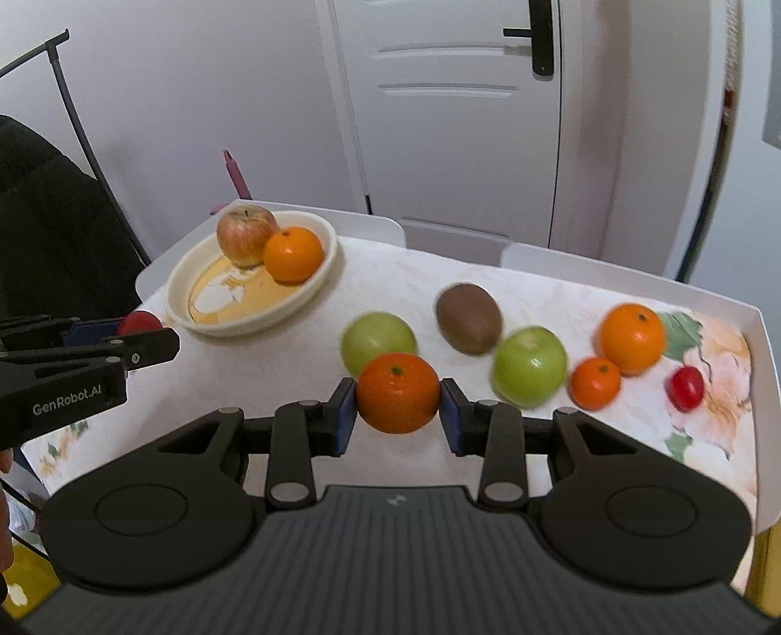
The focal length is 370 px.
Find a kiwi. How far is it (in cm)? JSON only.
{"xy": [469, 318], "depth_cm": 27.1}
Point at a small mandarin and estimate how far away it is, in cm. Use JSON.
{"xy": [596, 384], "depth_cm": 21.5}
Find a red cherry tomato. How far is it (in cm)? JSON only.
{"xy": [686, 389], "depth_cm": 20.0}
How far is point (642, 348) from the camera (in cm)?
21.9
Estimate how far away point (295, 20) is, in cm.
93.5
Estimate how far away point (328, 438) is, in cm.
9.3
